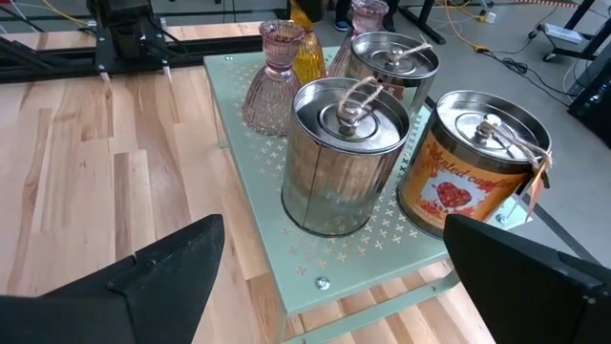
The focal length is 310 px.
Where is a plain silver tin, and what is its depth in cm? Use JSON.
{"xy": [344, 158], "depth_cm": 17.9}
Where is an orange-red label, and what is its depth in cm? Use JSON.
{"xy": [468, 167], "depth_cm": 19.5}
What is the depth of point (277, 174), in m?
0.27
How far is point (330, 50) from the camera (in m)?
0.44
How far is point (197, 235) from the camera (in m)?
0.09
